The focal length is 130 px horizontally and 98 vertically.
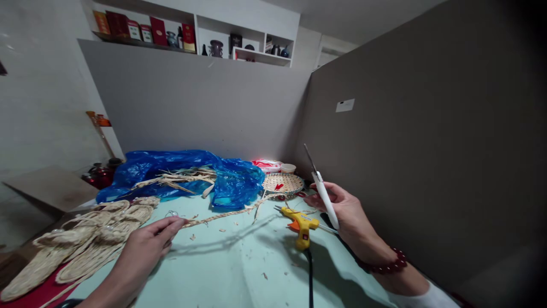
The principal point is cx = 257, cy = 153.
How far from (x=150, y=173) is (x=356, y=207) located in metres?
0.621

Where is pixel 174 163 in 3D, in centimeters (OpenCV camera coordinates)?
(-34.9, 5.4, 55.9)

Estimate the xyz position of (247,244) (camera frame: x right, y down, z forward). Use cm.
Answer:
(-2.1, 26.3, 29.2)

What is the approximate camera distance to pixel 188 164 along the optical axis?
22.40 inches

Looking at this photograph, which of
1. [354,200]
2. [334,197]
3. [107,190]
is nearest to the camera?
[354,200]

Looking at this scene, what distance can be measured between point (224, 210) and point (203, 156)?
0.271 m

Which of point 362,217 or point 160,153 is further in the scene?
point 160,153

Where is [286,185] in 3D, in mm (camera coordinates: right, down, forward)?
(121, 169, 547)

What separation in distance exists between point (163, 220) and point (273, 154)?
1.764 feet

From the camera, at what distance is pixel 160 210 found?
382mm

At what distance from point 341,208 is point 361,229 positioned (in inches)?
1.59

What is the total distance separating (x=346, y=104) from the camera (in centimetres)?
39.8

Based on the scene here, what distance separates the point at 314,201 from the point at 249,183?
0.256 metres

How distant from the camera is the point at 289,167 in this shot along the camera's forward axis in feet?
1.937

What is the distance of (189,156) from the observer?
1.698ft

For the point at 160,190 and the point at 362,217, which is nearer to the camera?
the point at 362,217

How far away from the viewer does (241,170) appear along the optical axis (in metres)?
0.568

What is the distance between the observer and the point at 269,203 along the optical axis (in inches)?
17.11

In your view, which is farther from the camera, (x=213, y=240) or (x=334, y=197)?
(x=213, y=240)

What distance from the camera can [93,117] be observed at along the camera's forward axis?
1346mm

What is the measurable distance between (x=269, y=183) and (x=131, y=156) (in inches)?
21.06

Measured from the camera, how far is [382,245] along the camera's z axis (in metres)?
0.185

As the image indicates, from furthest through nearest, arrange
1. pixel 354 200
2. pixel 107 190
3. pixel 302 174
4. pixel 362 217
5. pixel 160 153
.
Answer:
pixel 302 174 → pixel 160 153 → pixel 107 190 → pixel 354 200 → pixel 362 217
